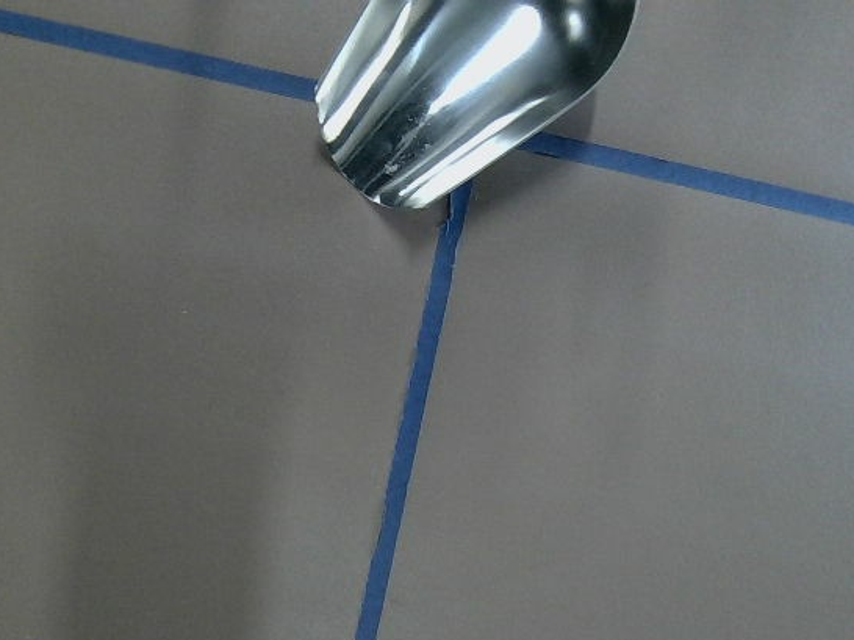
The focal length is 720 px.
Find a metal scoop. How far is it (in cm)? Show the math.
Pixel: (438, 85)
Endpoints: (318, 104), (573, 104)
Size in pixels = 573 − 318 = 255 px
Actual size ≈ 11.1 cm
Depth = focal length × actual size ÷ size in pixels = 720 × 11.1 ÷ 255 = 31.3 cm
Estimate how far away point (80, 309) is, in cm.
33.2
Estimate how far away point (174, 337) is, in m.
0.335
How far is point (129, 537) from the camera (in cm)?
34.1
